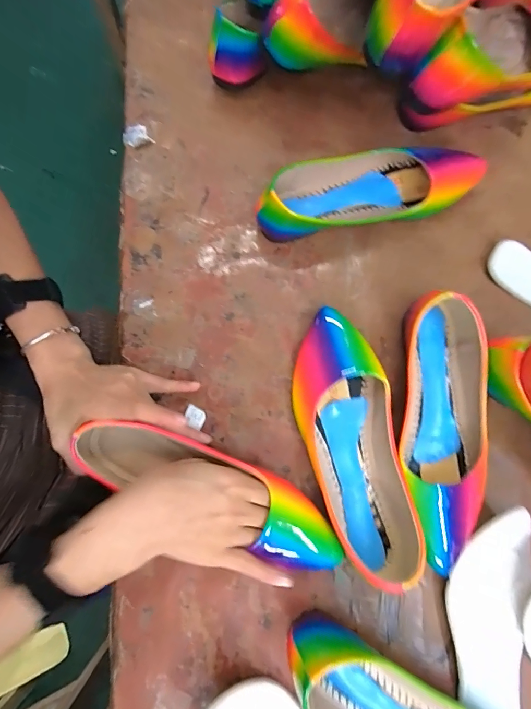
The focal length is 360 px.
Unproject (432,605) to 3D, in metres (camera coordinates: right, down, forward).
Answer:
(0.156, 0.234, 0.331)

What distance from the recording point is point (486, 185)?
0.40m

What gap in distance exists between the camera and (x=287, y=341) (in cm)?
38.0

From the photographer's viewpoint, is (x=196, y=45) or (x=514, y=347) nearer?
(x=514, y=347)

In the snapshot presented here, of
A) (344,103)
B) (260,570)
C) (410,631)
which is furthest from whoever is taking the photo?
(344,103)

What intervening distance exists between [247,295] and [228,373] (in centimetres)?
8.9

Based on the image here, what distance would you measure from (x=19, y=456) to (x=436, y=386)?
424mm

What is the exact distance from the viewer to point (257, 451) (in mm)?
359

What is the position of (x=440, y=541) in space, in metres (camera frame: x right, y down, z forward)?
(0.158, 0.169, 0.320)

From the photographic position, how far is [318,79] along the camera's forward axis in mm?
422

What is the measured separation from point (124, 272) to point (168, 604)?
0.33 metres

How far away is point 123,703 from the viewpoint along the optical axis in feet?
1.03

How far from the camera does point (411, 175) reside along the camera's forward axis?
40.8 centimetres

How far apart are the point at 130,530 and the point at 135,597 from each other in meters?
0.13

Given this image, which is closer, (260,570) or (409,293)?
(260,570)

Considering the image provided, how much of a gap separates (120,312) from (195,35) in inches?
15.65

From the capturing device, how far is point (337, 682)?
309mm

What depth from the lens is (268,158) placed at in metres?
0.42

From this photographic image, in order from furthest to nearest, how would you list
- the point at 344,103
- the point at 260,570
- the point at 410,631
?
the point at 344,103 > the point at 410,631 > the point at 260,570

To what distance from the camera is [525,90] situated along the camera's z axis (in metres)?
0.38

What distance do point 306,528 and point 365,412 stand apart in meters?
0.12

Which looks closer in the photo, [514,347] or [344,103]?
[514,347]

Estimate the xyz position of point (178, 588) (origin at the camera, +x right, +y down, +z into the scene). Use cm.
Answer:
(-8.0, 21.6, 32.8)
